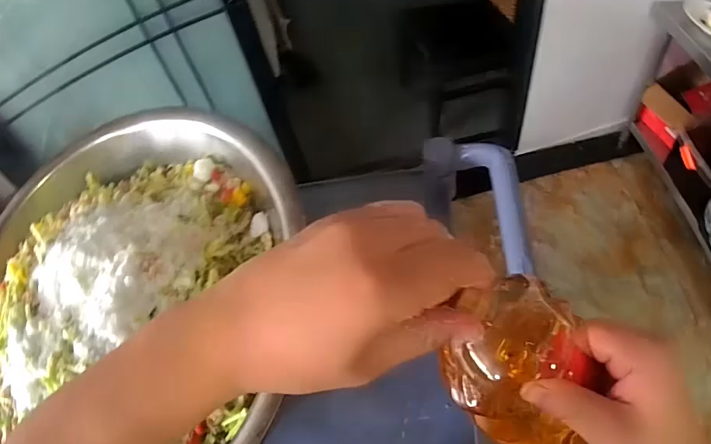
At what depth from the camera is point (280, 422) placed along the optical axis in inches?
23.41

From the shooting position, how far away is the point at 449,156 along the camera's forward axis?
69.5 centimetres

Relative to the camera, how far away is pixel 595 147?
6.518 feet

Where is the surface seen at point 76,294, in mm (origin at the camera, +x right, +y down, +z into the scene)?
(-368, 79, 545)

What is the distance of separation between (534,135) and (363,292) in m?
1.836

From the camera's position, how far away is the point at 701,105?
57.89 inches

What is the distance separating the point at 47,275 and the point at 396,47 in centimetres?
190.4

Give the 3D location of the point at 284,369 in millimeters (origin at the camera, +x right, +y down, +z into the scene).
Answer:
(-32, 64, 204)

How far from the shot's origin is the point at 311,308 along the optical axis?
0.197 metres

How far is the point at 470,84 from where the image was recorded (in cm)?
187.1

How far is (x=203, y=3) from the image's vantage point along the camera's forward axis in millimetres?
1126

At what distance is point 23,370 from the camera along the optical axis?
49.6cm

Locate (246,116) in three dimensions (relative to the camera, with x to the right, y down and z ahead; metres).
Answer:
(-0.329, -0.320, 1.388)

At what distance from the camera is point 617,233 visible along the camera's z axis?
175.4cm
